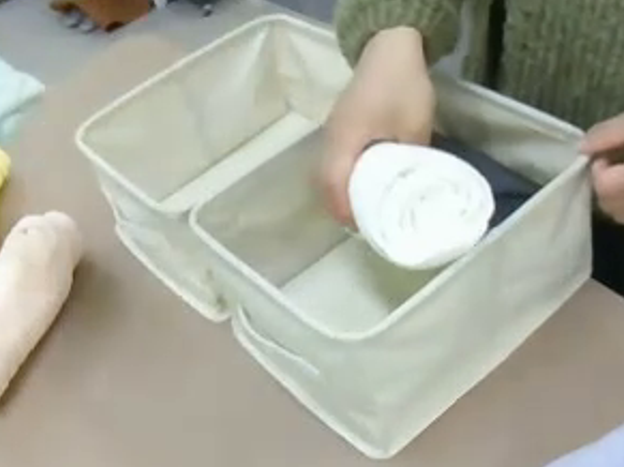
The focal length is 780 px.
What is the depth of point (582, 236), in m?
0.624
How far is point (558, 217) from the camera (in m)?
0.581
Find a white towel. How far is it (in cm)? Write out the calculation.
Pixel: (421, 200)
Endpoints: (352, 206), (494, 206)
Size in pixels = 494 - 352 = 142 px
Physical size ≈ 10.2 cm
Depth = focal length * physical size / size in pixels = 780 * 10.2 / 142 = 56.0 cm
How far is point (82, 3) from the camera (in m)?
3.414
